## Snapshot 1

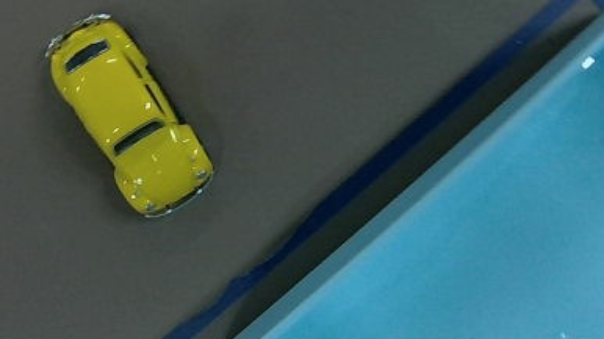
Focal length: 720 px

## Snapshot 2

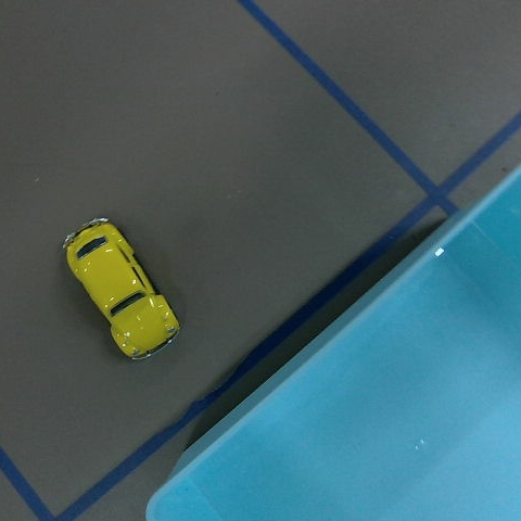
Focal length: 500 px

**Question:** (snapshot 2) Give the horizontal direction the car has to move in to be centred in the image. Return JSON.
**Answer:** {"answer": "right"}

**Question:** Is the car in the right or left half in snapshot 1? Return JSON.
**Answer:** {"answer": "left"}

